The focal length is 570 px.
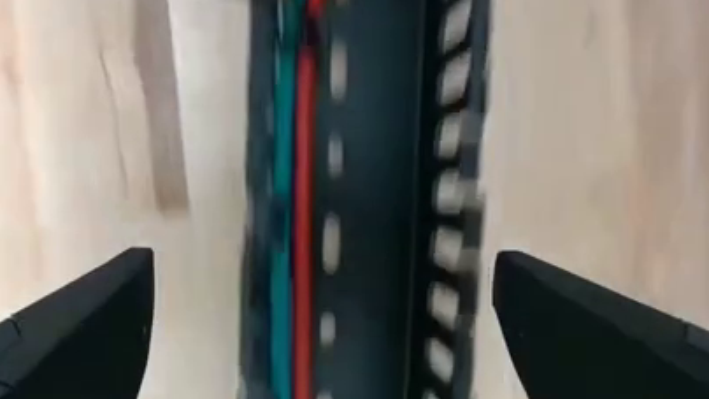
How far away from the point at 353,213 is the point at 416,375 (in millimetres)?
48

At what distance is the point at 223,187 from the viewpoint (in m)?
0.154

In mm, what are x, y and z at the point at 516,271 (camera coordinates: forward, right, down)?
(103, 28, 12)

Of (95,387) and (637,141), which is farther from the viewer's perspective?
(637,141)

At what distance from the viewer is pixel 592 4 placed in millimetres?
171

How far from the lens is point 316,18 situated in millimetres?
157

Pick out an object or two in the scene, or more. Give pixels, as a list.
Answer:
- cables (299, 123)

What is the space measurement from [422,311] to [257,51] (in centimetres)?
8.6

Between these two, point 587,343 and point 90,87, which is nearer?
point 587,343

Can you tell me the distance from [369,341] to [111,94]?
99 mm

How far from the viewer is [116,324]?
81 mm

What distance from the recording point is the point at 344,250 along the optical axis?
0.528 feet

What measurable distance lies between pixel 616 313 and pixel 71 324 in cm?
7.4

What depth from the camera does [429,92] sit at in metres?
0.163

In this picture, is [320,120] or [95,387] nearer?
[95,387]

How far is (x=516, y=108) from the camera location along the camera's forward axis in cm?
16.8

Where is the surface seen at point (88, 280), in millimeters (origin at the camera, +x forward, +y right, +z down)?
(84, -41, 13)

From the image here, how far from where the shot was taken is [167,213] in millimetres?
152
